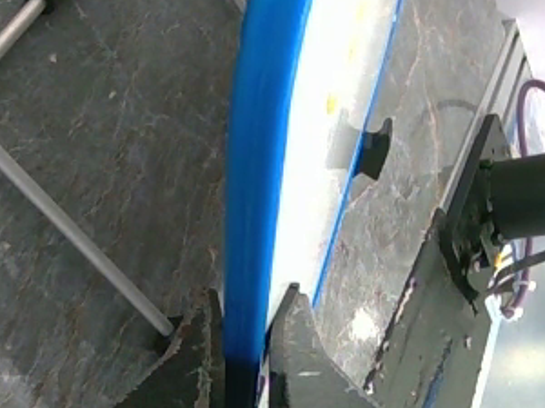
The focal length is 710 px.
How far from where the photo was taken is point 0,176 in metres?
0.204

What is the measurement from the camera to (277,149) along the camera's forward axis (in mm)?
94

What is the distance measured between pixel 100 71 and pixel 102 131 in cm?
2.1

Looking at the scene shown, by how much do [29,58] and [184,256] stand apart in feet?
0.295

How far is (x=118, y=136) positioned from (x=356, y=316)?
181 mm

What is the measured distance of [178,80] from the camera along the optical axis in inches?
10.96

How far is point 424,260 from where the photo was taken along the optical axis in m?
0.459

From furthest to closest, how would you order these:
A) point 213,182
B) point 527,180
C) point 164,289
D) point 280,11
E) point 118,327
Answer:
point 527,180
point 213,182
point 164,289
point 118,327
point 280,11

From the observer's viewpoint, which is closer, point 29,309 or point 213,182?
point 29,309

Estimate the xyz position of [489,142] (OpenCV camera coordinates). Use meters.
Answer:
(0.181, -0.051, 0.600)

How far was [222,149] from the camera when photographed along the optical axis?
295mm

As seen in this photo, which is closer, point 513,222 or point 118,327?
point 118,327

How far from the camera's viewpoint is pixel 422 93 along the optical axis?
20.05 inches

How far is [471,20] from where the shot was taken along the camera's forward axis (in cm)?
64.7

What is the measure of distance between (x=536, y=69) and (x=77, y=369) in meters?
0.716

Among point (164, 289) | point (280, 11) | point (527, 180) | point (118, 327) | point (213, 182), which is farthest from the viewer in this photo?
point (527, 180)

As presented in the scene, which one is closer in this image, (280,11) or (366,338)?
(280,11)

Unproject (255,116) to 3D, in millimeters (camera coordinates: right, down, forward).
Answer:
(-2, -11, 92)

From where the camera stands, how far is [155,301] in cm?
24.8

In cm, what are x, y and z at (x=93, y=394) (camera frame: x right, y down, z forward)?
(-5.6, 5.9, 21.9)

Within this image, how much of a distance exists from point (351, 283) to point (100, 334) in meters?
0.177

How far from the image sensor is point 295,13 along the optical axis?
0.286ft

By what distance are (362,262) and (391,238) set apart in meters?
0.045
